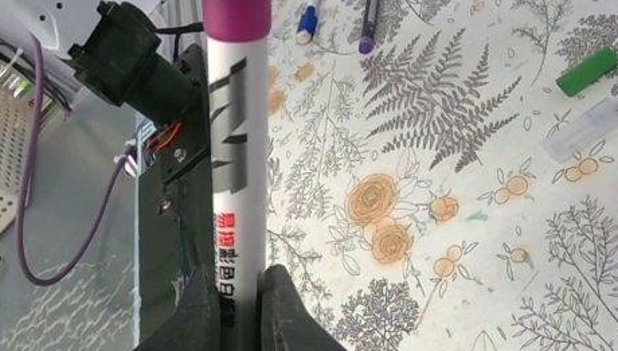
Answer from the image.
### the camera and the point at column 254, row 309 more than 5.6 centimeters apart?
yes

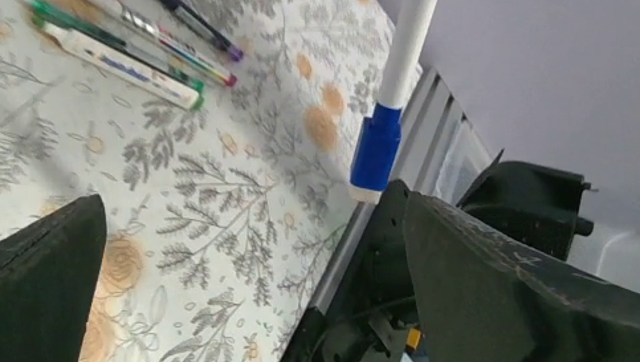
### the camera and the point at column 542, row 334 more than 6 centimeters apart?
yes

